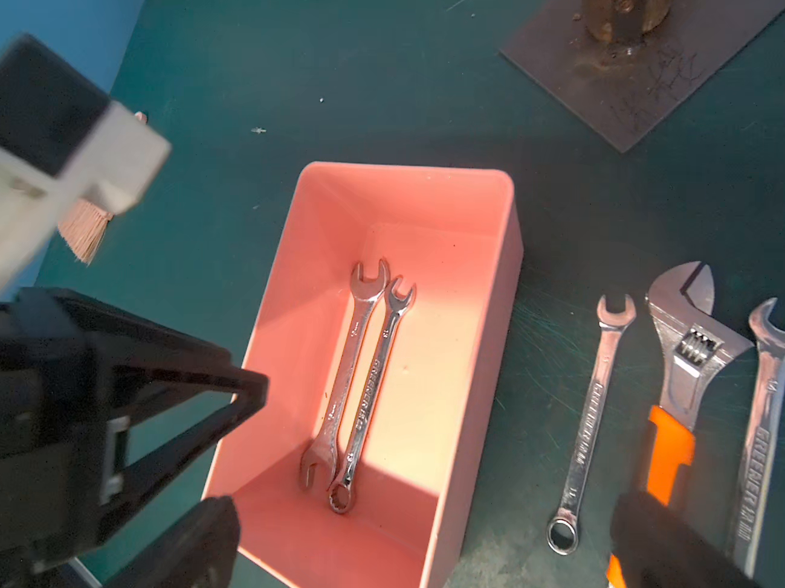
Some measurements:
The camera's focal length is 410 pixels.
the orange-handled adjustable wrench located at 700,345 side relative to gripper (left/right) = right
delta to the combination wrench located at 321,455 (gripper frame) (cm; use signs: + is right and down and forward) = (-7.5, 15.9, 17.6)
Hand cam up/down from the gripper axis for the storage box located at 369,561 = down
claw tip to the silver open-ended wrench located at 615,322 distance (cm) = 21.3
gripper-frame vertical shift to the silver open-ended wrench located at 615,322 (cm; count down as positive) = 3.9
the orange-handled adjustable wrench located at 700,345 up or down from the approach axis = down
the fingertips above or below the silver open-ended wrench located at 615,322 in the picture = below
